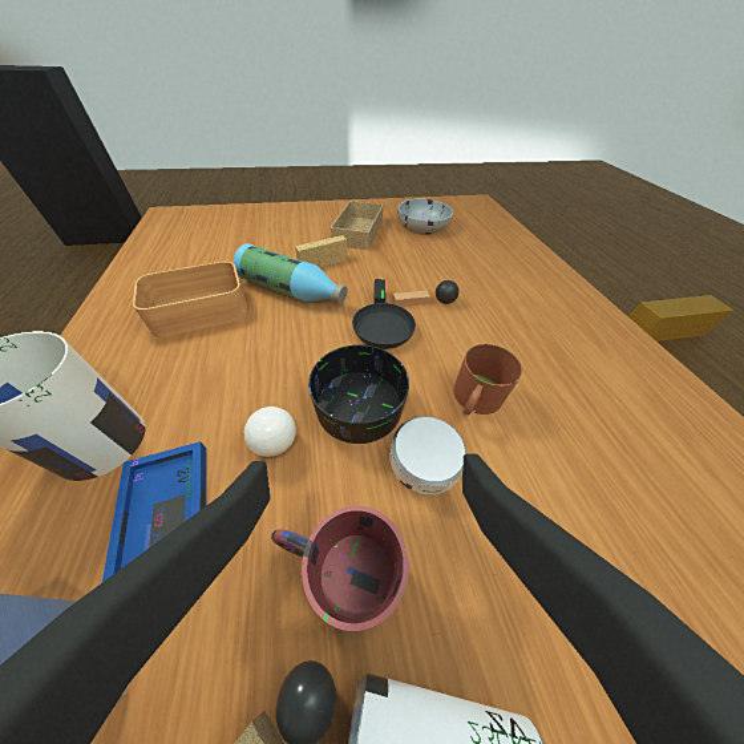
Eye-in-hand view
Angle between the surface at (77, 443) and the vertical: 0°
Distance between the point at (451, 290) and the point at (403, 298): 85 millimeters
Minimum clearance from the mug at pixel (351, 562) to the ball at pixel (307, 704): 25 millimeters
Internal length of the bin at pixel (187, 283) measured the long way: 148 millimeters
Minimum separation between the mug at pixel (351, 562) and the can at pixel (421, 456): 58 millimeters
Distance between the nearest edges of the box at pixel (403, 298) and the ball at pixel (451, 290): 11 millimeters
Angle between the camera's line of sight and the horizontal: 49°
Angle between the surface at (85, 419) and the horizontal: 90°
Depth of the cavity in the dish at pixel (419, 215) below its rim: 41 millimeters
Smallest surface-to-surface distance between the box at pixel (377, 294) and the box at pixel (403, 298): 15 millimeters
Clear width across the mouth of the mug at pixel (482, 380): 69 millimeters
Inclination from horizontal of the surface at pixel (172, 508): 0°
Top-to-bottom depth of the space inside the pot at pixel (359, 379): 52 millimeters
